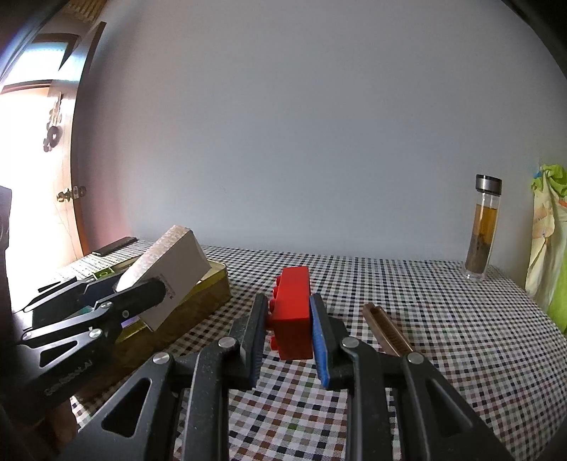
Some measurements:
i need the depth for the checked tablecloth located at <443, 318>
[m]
That's 0.235 metres.

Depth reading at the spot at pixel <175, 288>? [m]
The spot at pixel <175, 288> sits about 0.144 metres away.

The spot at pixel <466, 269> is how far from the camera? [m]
0.341 metres from the camera.

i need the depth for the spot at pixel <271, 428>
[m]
It's 0.126 metres away.

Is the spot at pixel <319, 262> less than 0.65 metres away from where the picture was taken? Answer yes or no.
Yes

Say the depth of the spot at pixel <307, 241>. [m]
Close to 0.493 metres.

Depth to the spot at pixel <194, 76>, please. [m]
It's roughly 0.427 metres from the lens.

